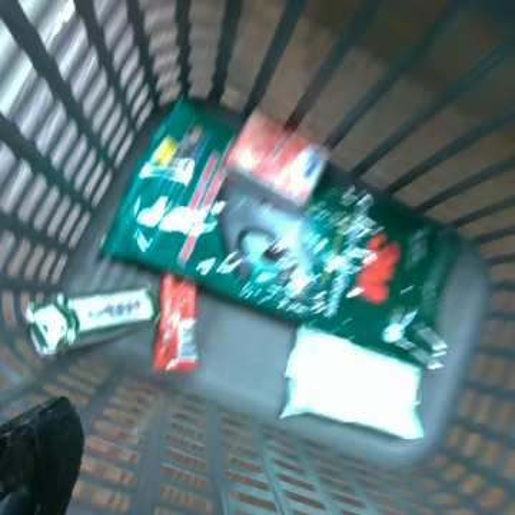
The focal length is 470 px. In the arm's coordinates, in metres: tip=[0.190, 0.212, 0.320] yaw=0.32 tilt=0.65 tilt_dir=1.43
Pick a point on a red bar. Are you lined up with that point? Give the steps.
Red bar: at (179, 322)
Spot straight below the gripper: (203, 339)
Gap right in the image ≈ -0.020 m
Gap up in the image ≈ 0.015 m
Image right, in the arm's axes = (cos(yaw), sin(yaw)) = (cos(0.32), sin(0.32)) = (0.949, 0.315)
Image up, in the arm's axes = (-sin(yaw), cos(yaw)) = (-0.315, 0.949)
Move = gap right × image right + gap up × image up = -0.020 × (0.949, 0.315) + 0.015 × (-0.315, 0.949) = (-0.024, 0.008) m
Target = tip + move = (0.190, 0.212) + (-0.024, 0.008) = (0.166, 0.220) m
Length of the move = √((-0.024)² + 0.008²) = 0.025 m
Lined up (within 0.02 m)? 0.025 ≥ 0.02, so no
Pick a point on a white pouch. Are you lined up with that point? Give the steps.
White pouch: at (356, 378)
Spot straight below the gripper: (203, 339)
Gap right in the image ≈ 0.132 m
Gap up in the image ≈ -0.033 m
Image right, in the arm's axes = (cos(yaw), sin(yaw)) = (cos(0.32), sin(0.32)) = (0.949, 0.315)
Image up, in the arm's axes = (-sin(yaw), cos(yaw)) = (-0.315, 0.949)
Move = gap right × image right + gap up × image up = 0.132 × (0.949, 0.315) + (-0.033) × (-0.315, 0.949) = (0.136, 0.010) m
Target = tip + move = (0.190, 0.212) + (0.136, 0.010) = (0.326, 0.222) m
Length of the move = √(0.136² + 0.010²) = 0.136 m
Lined up (within 0.02 m)? 0.136 ≥ 0.02, so no
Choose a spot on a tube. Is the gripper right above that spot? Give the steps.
Tube: at (93, 318)
Spot straight below the gripper: (203, 339)
Gap right in the image ≈ -0.077 m
Gap up in the image ≈ 0.018 m
Image right, in the arm's axes = (cos(yaw), sin(yaw)) = (cos(0.32), sin(0.32)) = (0.949, 0.315)
Image up, in the arm's axes = (-sin(yaw), cos(yaw)) = (-0.315, 0.949)
Move = gap right × image right + gap up × image up = -0.077 × (0.949, 0.315) + 0.018 × (-0.315, 0.949) = (-0.079, -0.007) m
Target = tip + move = (0.190, 0.212) + (-0.079, -0.007) = (0.111, 0.205) m
Length of the move = √((-0.079)² + (-0.007)²) = 0.079 m
Lined up (within 0.02 m)? 0.079 ≥ 0.02, so no
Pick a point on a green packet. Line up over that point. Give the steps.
Green packet: at (293, 243)
Spot straight below the gripper: (203, 339)
Gap right in the image ≈ 0.072 m
Gap up in the image ≈ 0.083 m
Image right, in the arm's axes = (cos(yaw), sin(yaw)) = (cos(0.32), sin(0.32)) = (0.949, 0.315)
Image up, in the arm's axes = (-sin(yaw), cos(yaw)) = (-0.315, 0.949)
Move = gap right × image right + gap up × image up = 0.072 × (0.949, 0.315) + 0.083 × (-0.315, 0.949) = (0.042, 0.101) m
Target = tip + move = (0.190, 0.212) + (0.042, 0.101) = (0.232, 0.313) m
Length of the move = √(0.042² + 0.101²) = 0.109 m
Lined up already (within 0.02 m)? 0.109 ≥ 0.02, so no
